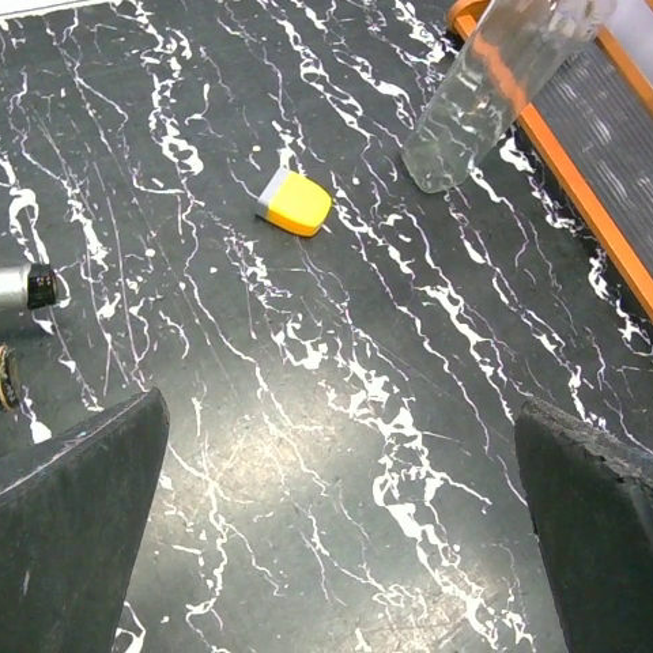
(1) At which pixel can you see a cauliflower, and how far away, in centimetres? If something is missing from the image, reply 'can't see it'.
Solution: can't see it
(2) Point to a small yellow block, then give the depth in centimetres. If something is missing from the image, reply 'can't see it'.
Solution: x=298, y=204, 47.3 centimeters
